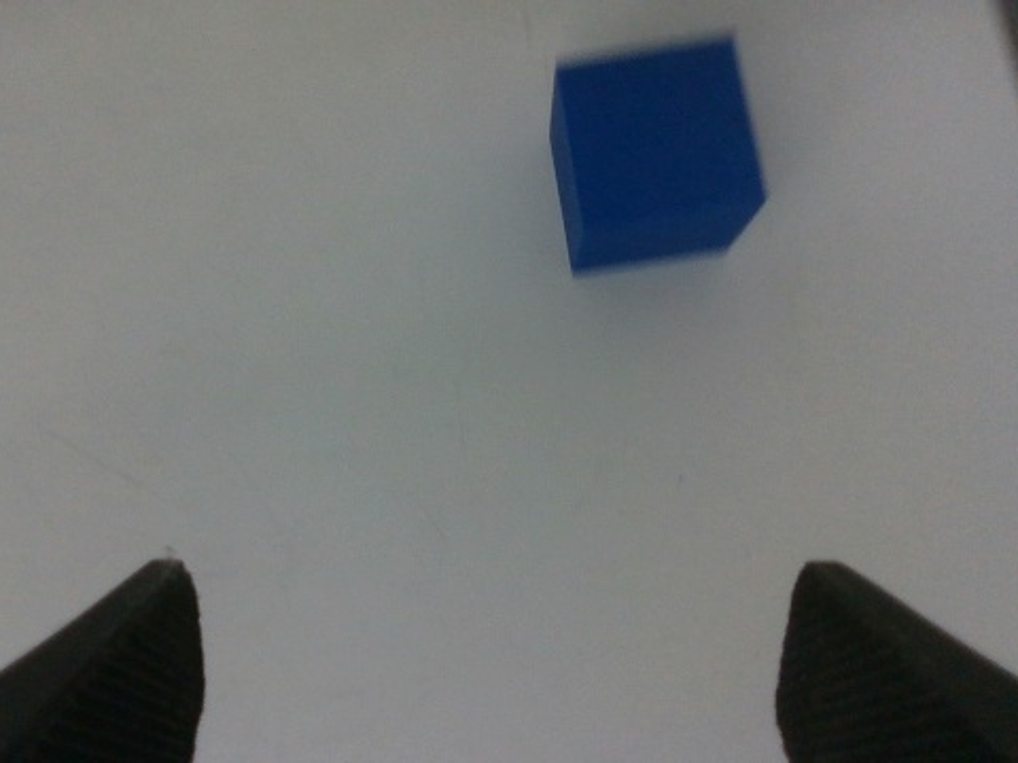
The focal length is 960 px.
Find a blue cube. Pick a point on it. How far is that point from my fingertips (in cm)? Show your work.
Where the fingertips would meet: pixel (482, 644), depth ≈ 11.9 cm
Blue cube: pixel (652, 130), depth ≈ 25.9 cm
Forward = object depth − fingertip depth = 25.9 − 11.9 = 14.0 cm
Right of the fingertips ≈ 5.4 cm
Down from the fingertips ≈ -10.1 cm
Straight-line distance = √(forward² + right² + down²) = √(14.0² + 5.4² + (-10.1)²) = 18.1 cm
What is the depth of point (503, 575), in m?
0.293
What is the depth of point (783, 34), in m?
0.315
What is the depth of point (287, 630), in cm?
29.6
